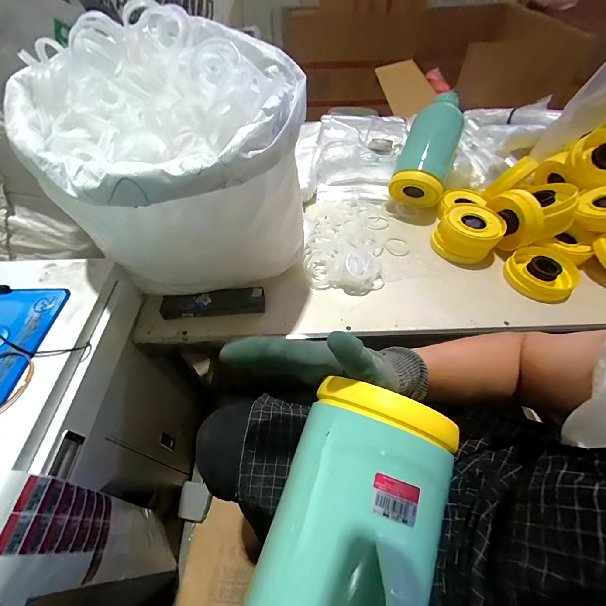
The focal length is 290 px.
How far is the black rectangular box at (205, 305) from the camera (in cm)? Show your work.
Edges: (159, 307), (265, 300)
True span ≈ 21.3 cm
Apparent span = √((265 − 159)² + (307 − 300)²) = 106 px
Depth = focal length × true span / apparent span = 290 × 21.3 / 106 = 58.3 cm
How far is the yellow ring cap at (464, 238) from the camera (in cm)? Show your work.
Edges: (487, 208), (444, 259)
True span ≈ 16.9 cm
Apparent span = √((487 − 444)² + (259 − 208)²) = 67 px
Depth = focal length × true span / apparent span = 290 × 16.9 / 67 = 73.1 cm
